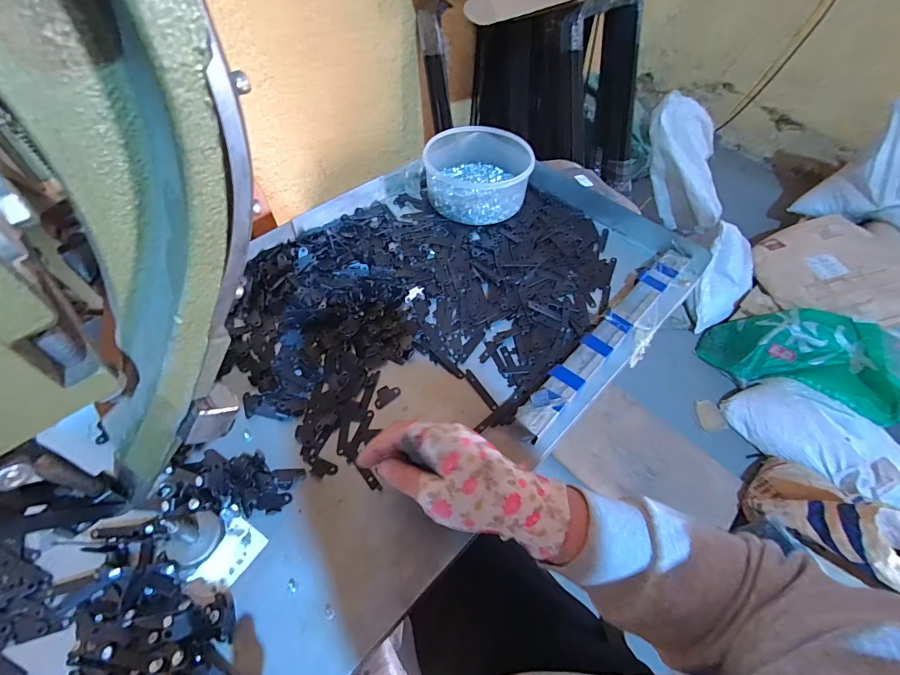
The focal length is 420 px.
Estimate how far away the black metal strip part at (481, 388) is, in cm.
43.1
